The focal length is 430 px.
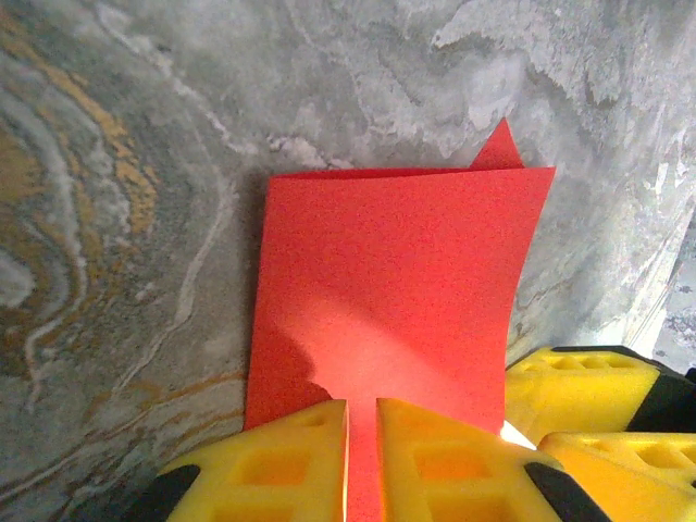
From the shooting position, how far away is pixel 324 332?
0.078 meters

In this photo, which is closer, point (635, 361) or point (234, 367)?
point (234, 367)

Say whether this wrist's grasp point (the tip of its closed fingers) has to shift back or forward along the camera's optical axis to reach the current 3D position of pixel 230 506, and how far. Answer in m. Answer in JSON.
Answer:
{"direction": "back", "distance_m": 0.035}

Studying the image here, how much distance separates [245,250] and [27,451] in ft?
0.116

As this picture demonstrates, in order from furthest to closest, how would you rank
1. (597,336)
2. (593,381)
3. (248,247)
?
(597,336) → (593,381) → (248,247)

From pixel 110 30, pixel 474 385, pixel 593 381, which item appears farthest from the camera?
pixel 593 381

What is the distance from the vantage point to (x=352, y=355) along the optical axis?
8.6 cm

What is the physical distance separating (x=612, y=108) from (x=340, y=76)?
0.459ft

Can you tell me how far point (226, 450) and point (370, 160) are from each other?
54 millimetres

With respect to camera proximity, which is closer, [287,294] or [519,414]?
[287,294]

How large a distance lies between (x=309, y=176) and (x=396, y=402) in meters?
0.049

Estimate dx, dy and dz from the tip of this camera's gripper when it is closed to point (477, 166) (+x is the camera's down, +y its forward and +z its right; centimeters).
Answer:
(-5.7, 0.8, 2.8)

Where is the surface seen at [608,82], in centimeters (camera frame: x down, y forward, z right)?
(-6.2, 14.7, 8.9)

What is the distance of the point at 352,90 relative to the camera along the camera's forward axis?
67 mm

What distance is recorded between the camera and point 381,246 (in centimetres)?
8.2

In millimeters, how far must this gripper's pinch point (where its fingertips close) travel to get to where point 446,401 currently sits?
42

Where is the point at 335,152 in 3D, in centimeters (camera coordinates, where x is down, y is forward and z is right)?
(-1.8, 6.9, -0.3)

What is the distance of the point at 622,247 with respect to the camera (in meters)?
0.253

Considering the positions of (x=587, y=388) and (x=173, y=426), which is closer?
(x=173, y=426)

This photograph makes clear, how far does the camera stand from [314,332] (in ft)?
0.251

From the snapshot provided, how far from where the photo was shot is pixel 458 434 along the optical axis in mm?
72

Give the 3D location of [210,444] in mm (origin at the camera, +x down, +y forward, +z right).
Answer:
(30, 70, -24)

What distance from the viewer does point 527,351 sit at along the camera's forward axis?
0.594 feet

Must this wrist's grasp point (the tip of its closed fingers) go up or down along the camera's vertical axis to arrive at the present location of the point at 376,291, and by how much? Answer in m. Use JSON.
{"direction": "up", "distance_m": 0.029}

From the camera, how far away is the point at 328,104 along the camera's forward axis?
6.5 centimetres

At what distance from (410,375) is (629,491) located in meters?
0.067

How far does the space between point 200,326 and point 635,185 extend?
243mm
